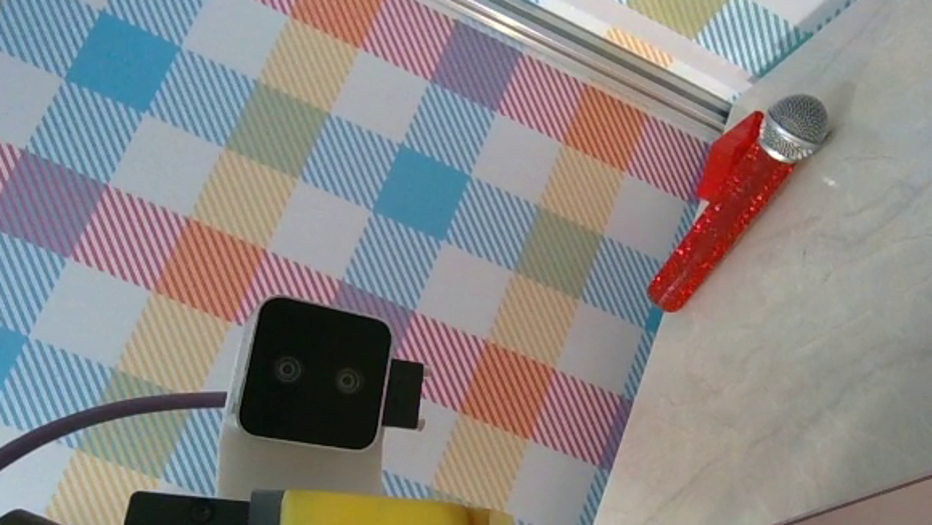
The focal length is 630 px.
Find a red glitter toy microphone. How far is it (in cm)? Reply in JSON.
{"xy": [792, 132], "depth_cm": 49.3}
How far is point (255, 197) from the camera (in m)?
0.69
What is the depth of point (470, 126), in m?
0.75
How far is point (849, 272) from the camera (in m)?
0.42
